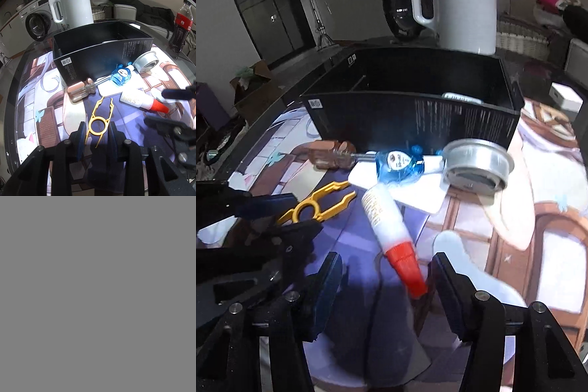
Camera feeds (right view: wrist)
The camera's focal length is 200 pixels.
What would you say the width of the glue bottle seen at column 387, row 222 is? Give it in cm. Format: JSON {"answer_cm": 2.1}
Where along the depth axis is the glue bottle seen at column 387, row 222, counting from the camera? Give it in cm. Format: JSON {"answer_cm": 13.4}
